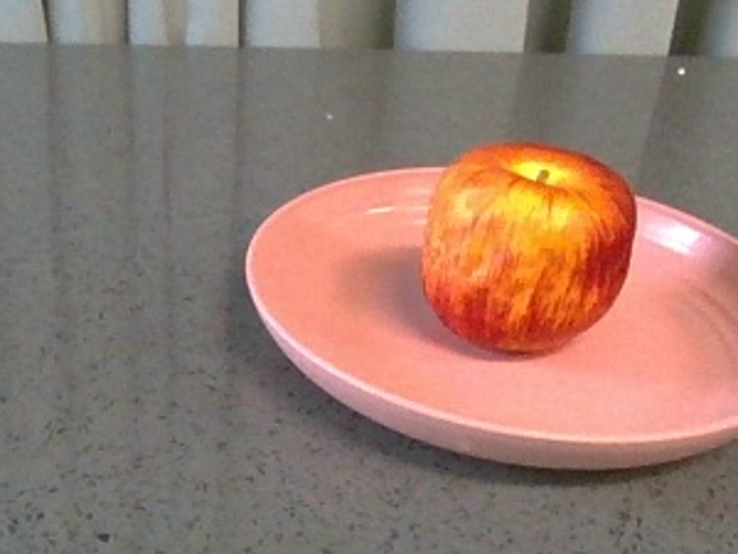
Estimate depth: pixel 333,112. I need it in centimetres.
Around 59.9 centimetres.
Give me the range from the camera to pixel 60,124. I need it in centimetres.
It's roughly 55.1 centimetres from the lens.
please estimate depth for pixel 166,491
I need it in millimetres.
It's roughly 276 millimetres from the lens.
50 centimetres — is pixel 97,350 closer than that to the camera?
yes
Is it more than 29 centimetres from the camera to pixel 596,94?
yes
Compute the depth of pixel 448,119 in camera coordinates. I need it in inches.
Somewhere near 23.6 inches.
